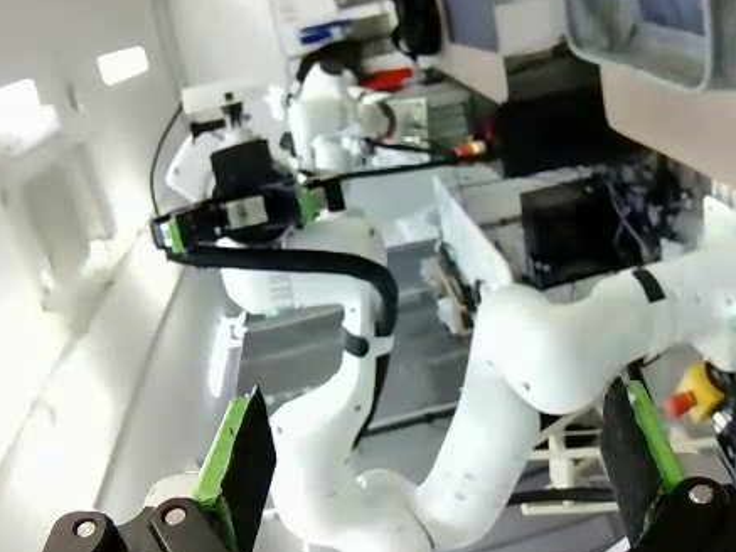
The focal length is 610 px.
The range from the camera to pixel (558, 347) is 25.4 in.
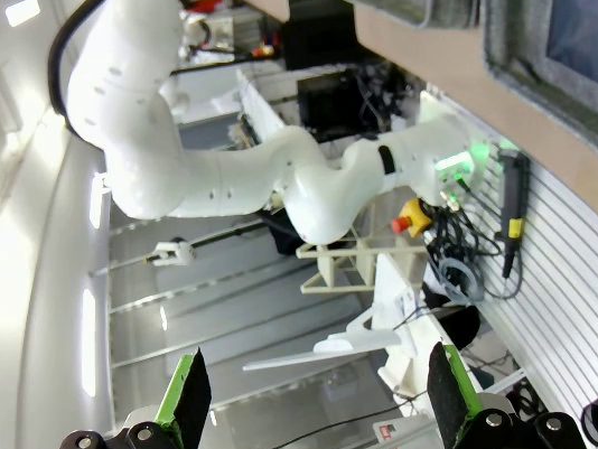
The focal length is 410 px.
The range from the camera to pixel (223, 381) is 120.6 in.
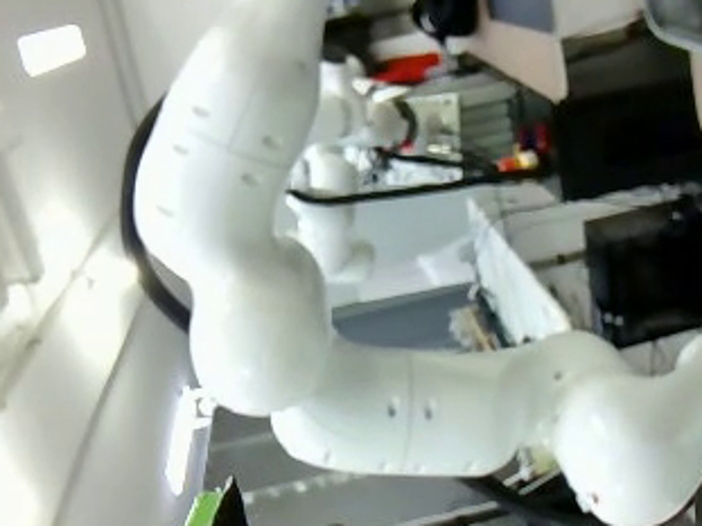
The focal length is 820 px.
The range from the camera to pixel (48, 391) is 120.5 in.
